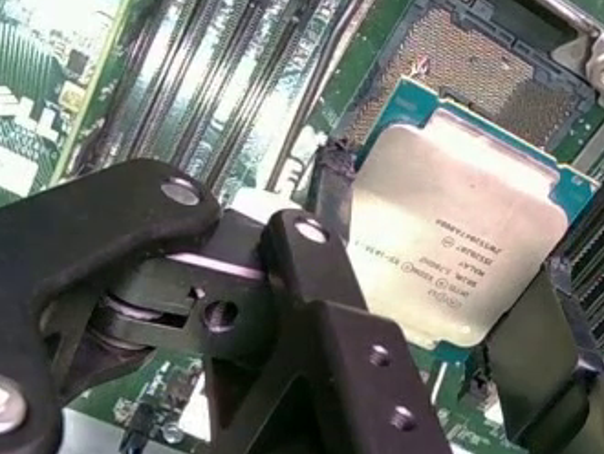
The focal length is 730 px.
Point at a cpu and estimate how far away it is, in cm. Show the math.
Position in the image: (463, 220)
Edges: (355, 174), (531, 277)
Size in the image = sqrt((531 - 355)^2 + (277 - 174)^2) = 204 px
Real size: about 4.3 cm
Distance = focal length * real size / size in the image = 730 * 4.3 / 204 = 15.4 cm
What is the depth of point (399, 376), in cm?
8.4
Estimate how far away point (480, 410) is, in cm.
24.2
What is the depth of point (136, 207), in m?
0.098
